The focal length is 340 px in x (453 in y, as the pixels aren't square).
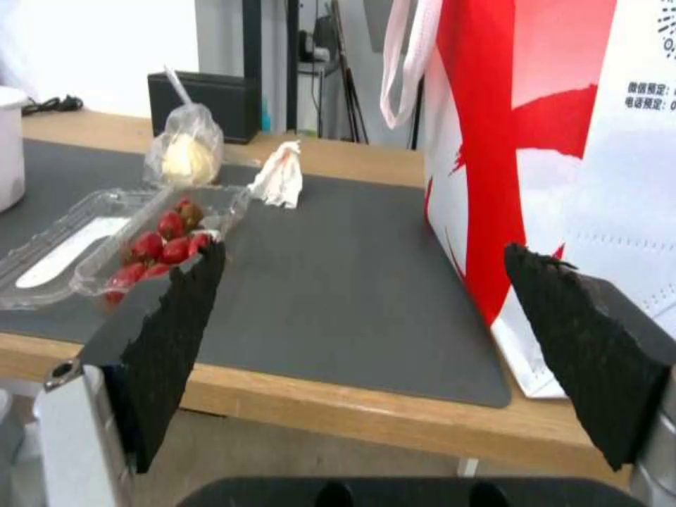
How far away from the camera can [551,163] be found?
217 mm

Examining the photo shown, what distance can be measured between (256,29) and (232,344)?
0.835m

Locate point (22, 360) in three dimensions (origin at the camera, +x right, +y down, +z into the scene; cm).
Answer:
(-23.4, 6.0, 25.2)

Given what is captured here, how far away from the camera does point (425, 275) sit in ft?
1.261

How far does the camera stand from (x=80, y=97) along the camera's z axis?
0.906 metres

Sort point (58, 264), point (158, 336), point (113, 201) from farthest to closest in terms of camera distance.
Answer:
point (113, 201) → point (58, 264) → point (158, 336)

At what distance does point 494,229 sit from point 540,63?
0.090 metres

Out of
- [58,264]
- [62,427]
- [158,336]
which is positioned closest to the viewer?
[62,427]

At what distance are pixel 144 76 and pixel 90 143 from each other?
281mm

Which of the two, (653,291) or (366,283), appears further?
(366,283)

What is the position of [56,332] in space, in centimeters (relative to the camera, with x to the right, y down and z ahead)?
(-22.0, 4.6, 26.5)

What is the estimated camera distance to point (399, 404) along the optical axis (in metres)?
0.245

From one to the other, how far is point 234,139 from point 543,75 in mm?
638

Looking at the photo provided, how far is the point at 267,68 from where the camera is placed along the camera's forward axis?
4.566 feet

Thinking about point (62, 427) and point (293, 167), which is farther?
point (293, 167)

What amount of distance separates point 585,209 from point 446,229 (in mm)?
137

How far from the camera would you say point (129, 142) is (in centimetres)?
67.6

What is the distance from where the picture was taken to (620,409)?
0.079 metres

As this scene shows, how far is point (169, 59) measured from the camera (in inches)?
33.37

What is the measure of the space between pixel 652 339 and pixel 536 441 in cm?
18.9

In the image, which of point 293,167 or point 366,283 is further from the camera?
point 293,167

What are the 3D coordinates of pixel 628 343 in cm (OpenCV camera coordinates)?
(6.5, 1.5, 7.6)

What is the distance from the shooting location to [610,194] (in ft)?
0.688
